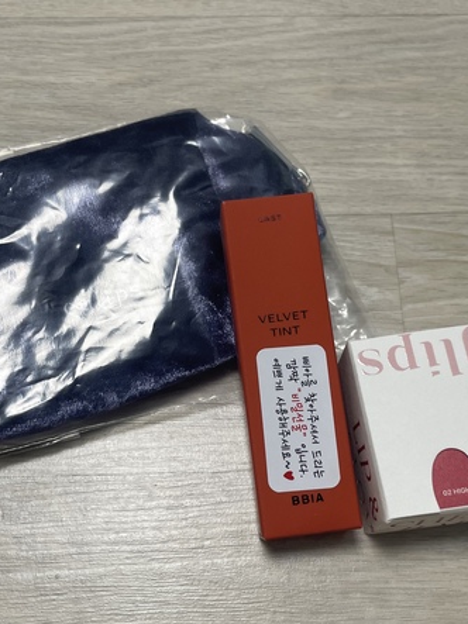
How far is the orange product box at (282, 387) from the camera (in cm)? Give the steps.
Edges: (269, 196), (311, 536)
Actual size ≈ 9.2 cm
Apparent size = √((311 − 269)² + (536 − 196)²) = 343 px
Focal length ≈ 640 px
Depth = focal length × actual size / apparent size = 640 × 9.2 / 343 = 17.2 cm
